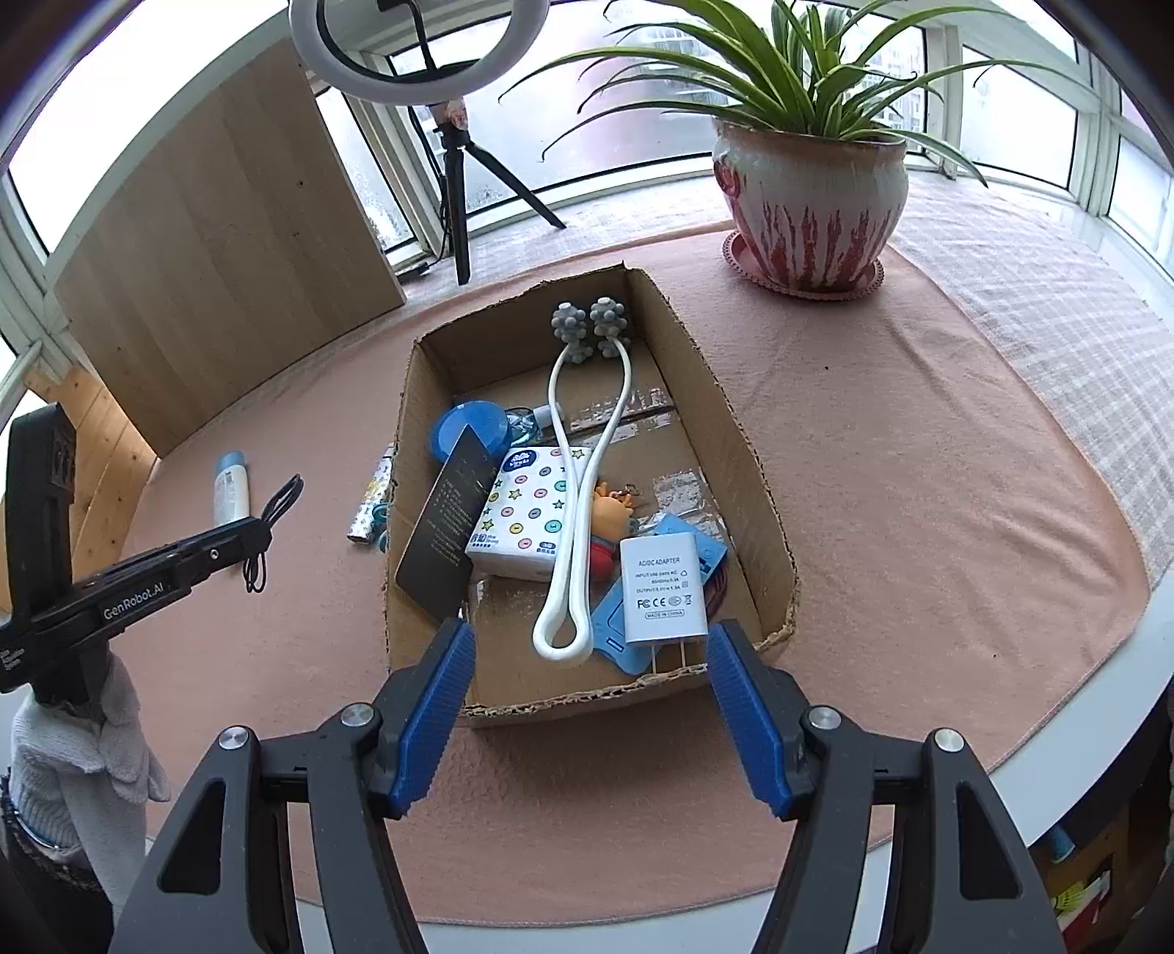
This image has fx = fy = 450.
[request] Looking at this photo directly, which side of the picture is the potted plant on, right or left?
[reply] Right.
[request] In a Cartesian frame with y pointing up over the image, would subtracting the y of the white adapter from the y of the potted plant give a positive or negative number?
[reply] Positive.
